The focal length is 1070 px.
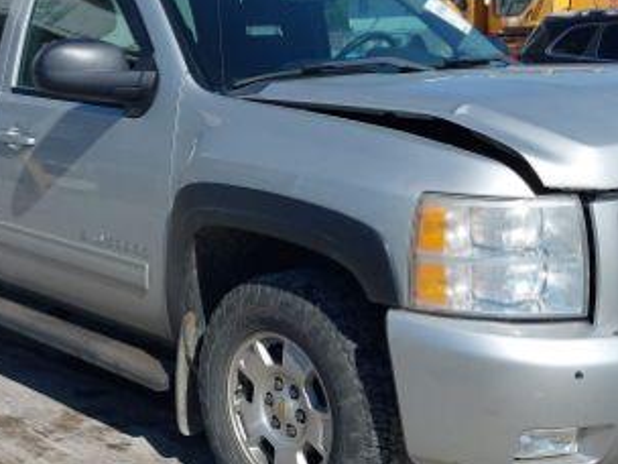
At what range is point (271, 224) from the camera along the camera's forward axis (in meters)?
3.39

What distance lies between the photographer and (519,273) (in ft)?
9.78

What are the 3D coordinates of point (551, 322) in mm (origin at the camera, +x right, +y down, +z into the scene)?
(670, 251, 3008)

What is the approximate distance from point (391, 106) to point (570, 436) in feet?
3.55

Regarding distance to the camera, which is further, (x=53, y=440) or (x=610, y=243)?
(x=53, y=440)

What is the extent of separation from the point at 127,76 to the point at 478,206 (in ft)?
4.94

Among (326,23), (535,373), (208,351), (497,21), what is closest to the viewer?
(535,373)

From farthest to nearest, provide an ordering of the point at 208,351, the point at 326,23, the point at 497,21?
the point at 497,21, the point at 326,23, the point at 208,351

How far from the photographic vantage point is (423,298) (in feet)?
9.96

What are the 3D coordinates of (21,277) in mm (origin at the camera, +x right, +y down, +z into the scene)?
(-1286, 204, 4733)

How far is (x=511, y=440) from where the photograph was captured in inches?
118

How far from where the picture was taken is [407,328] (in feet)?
10.0

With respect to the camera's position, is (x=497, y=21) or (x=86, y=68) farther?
(x=497, y=21)

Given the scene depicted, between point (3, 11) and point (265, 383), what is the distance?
2374 millimetres

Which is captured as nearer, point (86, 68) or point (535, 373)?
point (535, 373)

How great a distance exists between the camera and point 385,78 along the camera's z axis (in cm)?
383

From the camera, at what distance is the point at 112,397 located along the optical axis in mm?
5010

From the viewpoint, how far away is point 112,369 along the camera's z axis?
415 cm

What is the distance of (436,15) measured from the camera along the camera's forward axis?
485 centimetres

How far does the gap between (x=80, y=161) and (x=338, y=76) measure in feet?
3.51

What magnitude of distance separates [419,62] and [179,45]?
1.00 meters

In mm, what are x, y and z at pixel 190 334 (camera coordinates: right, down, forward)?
(-429, 370, 3841)

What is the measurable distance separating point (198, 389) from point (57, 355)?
209cm
